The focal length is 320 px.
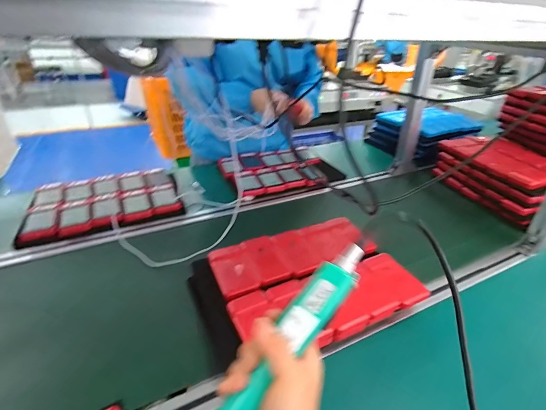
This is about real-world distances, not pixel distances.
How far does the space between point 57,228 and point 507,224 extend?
45.29 inches

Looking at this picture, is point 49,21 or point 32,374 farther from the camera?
point 32,374

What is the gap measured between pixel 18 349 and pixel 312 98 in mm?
1012

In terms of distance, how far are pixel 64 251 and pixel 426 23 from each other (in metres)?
0.789

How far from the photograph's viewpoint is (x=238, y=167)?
110.0 centimetres

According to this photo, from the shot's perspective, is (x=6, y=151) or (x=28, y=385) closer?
(x=28, y=385)

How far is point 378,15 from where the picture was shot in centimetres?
31.9

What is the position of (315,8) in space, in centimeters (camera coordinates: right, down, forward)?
(4.2, -18.7, 30.3)

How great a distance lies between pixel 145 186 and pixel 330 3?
2.445ft

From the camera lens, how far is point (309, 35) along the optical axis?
30.8 cm

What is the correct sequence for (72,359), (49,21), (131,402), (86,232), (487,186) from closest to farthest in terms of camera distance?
1. (49,21)
2. (131,402)
3. (72,359)
4. (86,232)
5. (487,186)

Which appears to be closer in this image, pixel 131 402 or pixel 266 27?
pixel 266 27

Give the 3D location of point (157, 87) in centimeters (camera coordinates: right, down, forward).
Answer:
(-54.7, -56.7, 162.1)

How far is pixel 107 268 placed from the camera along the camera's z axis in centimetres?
69.9

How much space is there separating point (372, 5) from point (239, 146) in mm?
783

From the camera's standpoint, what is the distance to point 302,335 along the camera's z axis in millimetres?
280

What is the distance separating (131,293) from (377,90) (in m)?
1.962

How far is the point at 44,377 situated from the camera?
1.711 feet

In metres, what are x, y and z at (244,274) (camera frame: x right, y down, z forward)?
(-0.048, 0.123, 0.580)

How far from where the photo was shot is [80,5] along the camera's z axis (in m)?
0.235

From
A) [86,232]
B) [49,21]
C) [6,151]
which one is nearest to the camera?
[49,21]

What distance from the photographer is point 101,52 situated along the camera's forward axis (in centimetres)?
41.5

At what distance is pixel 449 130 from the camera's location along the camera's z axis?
113.0cm
